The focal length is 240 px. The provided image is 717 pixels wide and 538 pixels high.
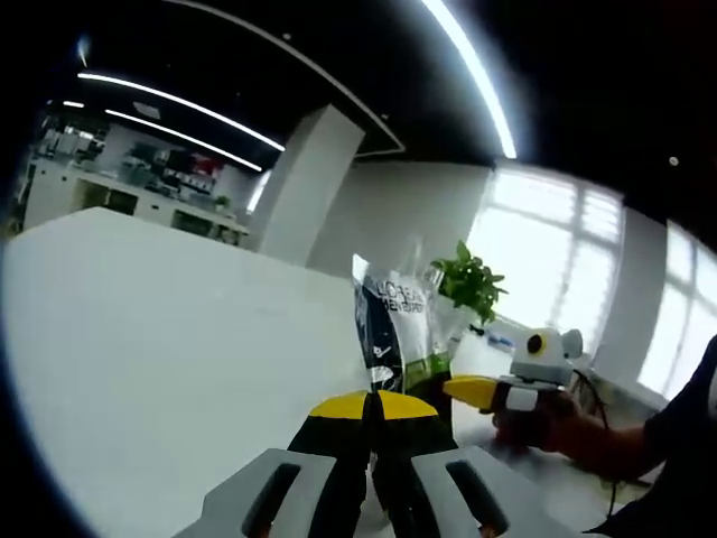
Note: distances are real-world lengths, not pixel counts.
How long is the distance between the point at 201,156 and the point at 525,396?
5.742m

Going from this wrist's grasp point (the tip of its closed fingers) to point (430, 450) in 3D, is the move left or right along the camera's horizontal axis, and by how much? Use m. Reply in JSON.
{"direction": "right", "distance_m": 0.022}

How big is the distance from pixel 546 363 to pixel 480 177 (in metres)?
2.904

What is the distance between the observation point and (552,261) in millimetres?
1834

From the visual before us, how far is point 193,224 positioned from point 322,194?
1.586 m

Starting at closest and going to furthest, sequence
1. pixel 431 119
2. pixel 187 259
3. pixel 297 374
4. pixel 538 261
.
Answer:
pixel 297 374, pixel 187 259, pixel 538 261, pixel 431 119

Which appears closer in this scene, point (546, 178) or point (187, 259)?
point (187, 259)

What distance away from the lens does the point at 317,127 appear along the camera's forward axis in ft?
7.594

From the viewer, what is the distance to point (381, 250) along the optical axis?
124.47 inches

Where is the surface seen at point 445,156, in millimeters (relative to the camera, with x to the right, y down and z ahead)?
(1046, -1737, 2824)

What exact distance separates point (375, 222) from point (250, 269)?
2883 millimetres

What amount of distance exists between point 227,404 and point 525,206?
282.3 centimetres

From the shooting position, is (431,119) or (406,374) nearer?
(406,374)

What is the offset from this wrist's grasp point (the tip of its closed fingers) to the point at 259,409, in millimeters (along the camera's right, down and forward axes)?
(-83, 49, 27)

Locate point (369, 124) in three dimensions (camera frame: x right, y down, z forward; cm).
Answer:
(-0.5, -216.3, 274.6)

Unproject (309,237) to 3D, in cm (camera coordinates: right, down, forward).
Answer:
(-72.7, -55.1, 279.1)

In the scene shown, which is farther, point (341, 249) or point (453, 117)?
point (341, 249)

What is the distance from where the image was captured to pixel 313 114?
2.436 metres

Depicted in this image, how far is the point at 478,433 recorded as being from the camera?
223 mm

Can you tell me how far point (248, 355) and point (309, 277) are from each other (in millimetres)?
656

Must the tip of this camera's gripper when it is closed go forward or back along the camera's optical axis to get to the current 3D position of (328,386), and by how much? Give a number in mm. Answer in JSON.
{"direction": "forward", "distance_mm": 107}

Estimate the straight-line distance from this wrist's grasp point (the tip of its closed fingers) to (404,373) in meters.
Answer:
0.031

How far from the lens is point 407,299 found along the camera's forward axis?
164 mm

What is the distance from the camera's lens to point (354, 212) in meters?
3.629

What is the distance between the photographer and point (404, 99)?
208.6cm

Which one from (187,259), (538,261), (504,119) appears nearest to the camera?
(187,259)

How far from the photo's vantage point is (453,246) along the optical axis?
100.59 inches
